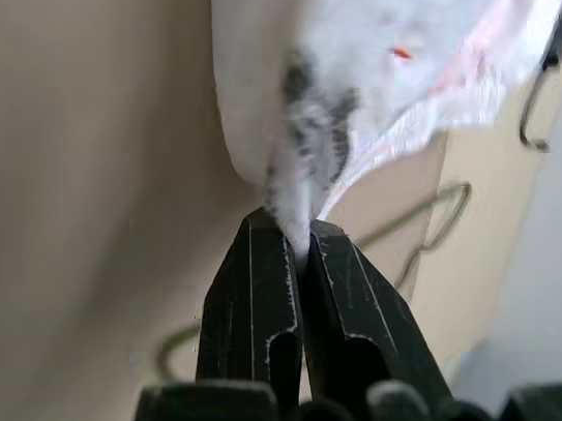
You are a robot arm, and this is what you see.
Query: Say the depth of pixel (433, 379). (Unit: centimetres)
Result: 6.1 cm
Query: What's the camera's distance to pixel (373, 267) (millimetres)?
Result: 72 mm
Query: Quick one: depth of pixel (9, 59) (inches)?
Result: 2.7 in
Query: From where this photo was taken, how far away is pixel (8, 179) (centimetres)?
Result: 7.4 cm
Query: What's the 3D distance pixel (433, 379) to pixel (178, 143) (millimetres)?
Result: 74 mm
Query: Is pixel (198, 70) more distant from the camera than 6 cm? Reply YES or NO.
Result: YES
